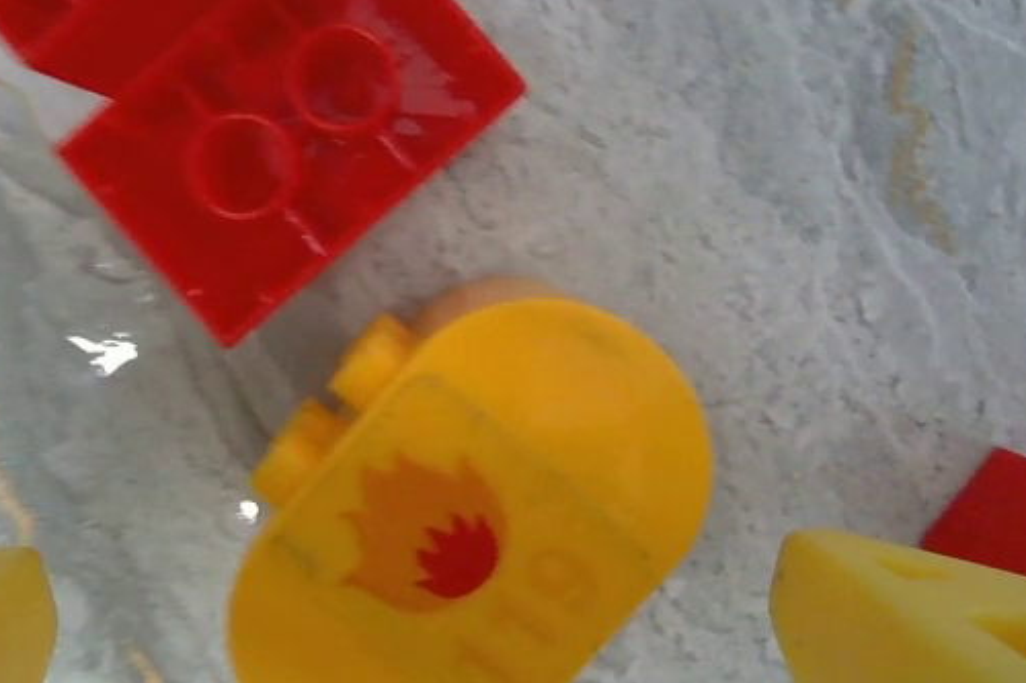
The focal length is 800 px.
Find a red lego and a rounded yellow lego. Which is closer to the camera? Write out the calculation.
Red lego: pixel (1000, 524), depth ≈ 11.2 cm
Rounded yellow lego: pixel (507, 489), depth ≈ 8.8 cm
Depths: 8.8 < 11.2
Closer: rounded yellow lego
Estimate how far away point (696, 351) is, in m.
0.119
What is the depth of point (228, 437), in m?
0.121
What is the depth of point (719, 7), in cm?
11.6
